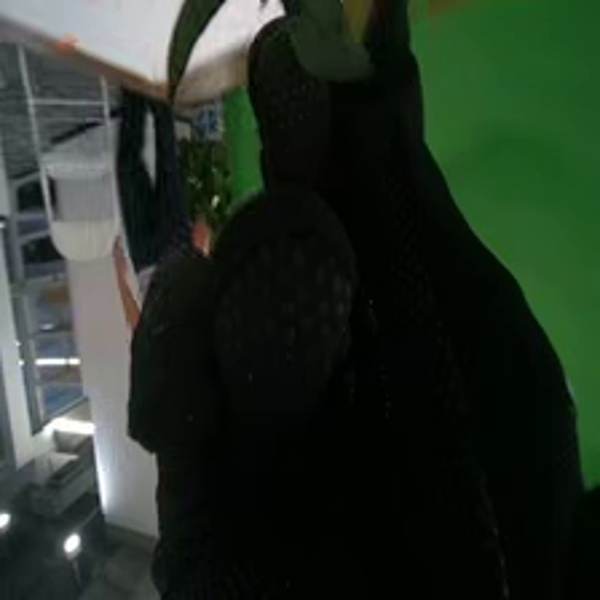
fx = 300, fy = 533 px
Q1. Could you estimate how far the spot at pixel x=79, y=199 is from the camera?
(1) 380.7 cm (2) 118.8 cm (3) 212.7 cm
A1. 3

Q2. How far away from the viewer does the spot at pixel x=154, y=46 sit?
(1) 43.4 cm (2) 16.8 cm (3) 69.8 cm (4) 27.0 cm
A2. 4

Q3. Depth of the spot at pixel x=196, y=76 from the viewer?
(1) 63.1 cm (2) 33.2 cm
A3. 2

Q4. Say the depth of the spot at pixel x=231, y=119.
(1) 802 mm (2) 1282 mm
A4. 2

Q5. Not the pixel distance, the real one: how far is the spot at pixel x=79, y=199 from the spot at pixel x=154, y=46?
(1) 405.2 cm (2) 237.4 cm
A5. 2

